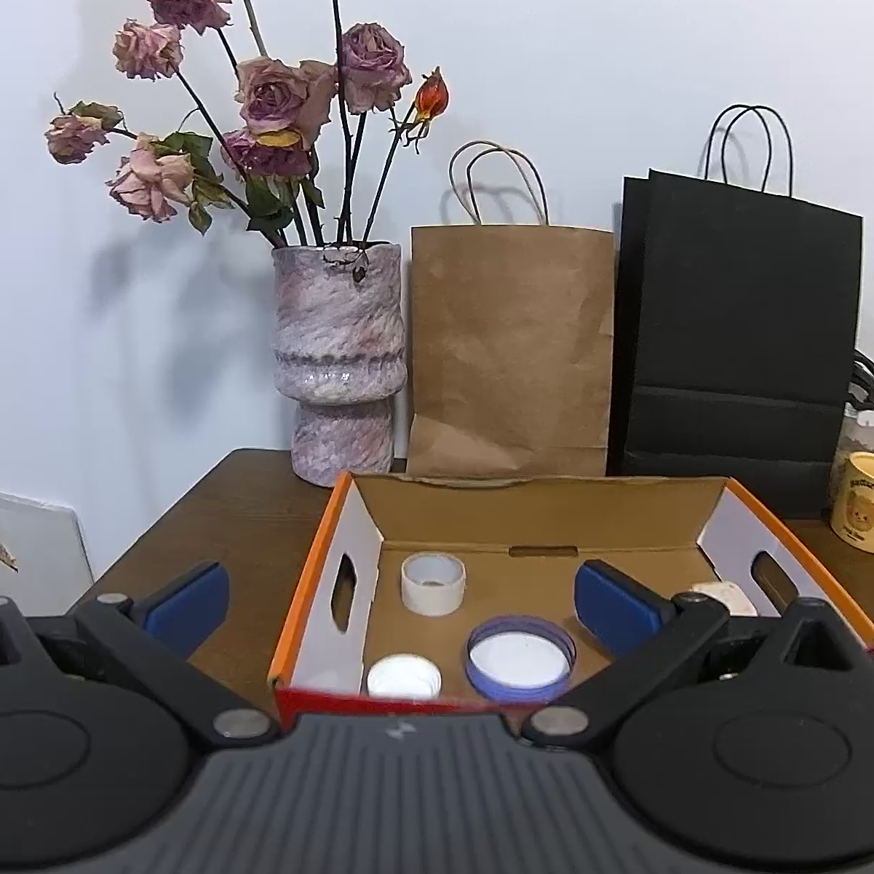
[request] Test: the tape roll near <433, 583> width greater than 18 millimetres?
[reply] yes
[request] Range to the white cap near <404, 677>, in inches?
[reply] Maybe 10.9 inches.
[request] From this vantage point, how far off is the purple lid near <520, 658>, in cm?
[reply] That's 30.5 centimetres.
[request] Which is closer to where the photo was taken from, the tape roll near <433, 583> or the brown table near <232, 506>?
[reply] The tape roll sits closer.
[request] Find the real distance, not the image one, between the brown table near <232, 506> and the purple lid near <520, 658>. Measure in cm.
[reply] 31.3 centimetres
